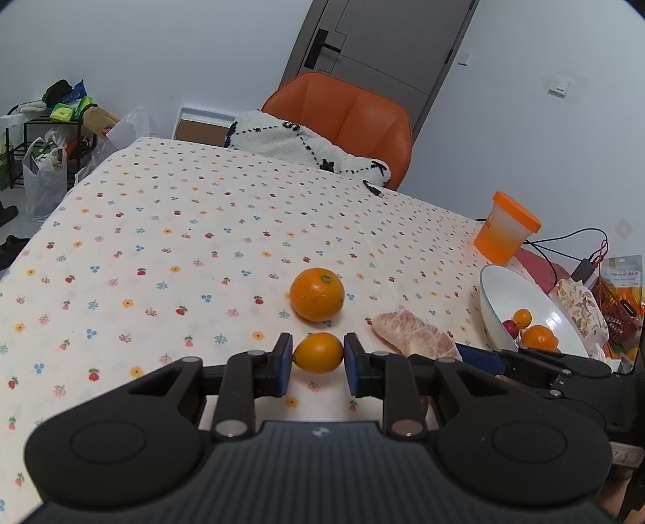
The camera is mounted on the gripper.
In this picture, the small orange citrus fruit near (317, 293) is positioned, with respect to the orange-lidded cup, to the left.
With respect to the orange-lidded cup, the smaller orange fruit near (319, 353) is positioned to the left in the frame.
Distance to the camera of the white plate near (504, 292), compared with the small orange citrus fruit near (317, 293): farther.
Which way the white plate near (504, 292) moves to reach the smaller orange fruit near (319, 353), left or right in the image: left.
